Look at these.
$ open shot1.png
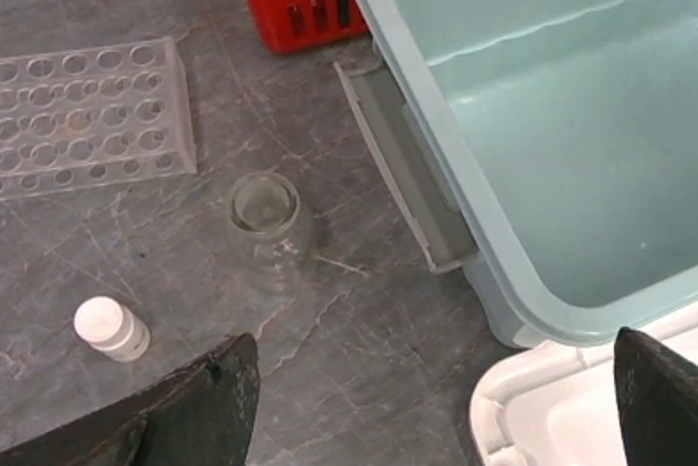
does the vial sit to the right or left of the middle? left
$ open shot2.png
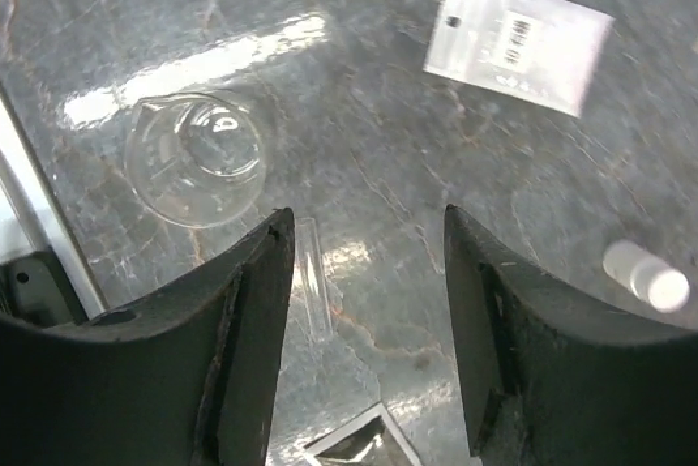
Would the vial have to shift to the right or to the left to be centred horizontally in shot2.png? left
